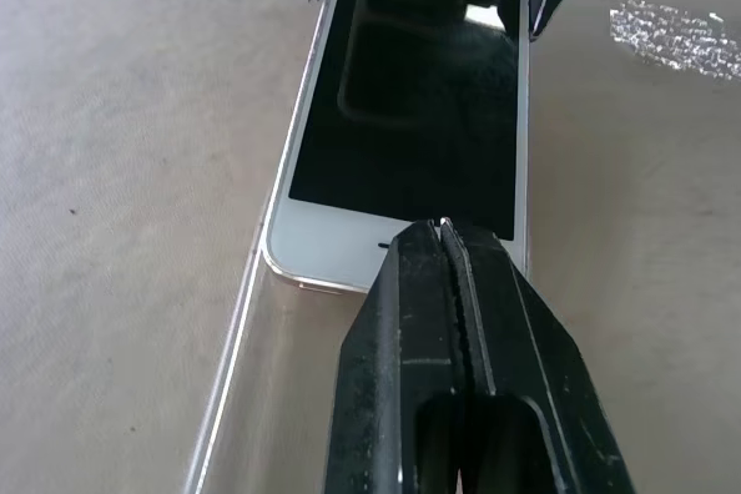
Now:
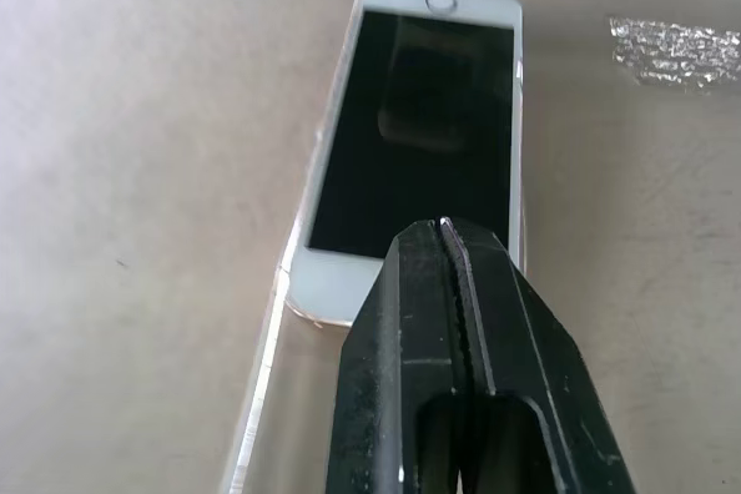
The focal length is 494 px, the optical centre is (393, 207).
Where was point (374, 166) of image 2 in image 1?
[369, 119]
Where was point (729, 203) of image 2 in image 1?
[728, 184]
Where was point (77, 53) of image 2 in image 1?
out of view
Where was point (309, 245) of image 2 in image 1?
[291, 194]
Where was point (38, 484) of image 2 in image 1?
out of view
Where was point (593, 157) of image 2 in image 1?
[594, 129]
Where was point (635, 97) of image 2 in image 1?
[634, 74]
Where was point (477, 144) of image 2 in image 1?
[479, 103]
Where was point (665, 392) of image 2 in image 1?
[671, 371]
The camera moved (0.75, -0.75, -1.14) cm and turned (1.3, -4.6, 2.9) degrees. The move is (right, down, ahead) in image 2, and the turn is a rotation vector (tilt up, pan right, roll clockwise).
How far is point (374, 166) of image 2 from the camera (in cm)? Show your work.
Same point in image 1: (369, 119)
Lens distortion: small
Corrected for the turn = (369, 119) rotated by (-1.3, 4.6, -2.9) degrees = (405, 131)
Shift in y = 131 - 166 = -35 px
Pixels from centre = 131 - 207 = -76 px
Depth = (focal length · move down - pixels from centre · move ahead) / shift = (494 · (-0.75) - (-76) · (-1.14)) / (-35) = (-370.5 - 86.64) / (-35) = -457.14 / (-35) = 13.1 cm
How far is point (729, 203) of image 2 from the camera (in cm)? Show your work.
Same point in image 1: (728, 184)
Lens distortion: small
Corrected for the turn = (728, 184) rotated by (-1.3, 4.6, -2.9) degrees = (787, 175)
Shift in x = 787 - 729 = 58 px
Pixels from centre = 787 - 393 = 394 px
Depth = (focal length · move right - pixels from centre · move ahead) / shift = (494 · 0.75 - 394 · (-1.14)) / 58 = (370.5 - (-449.16)) / 58 = 819.66 / 58 = 14.1 cm
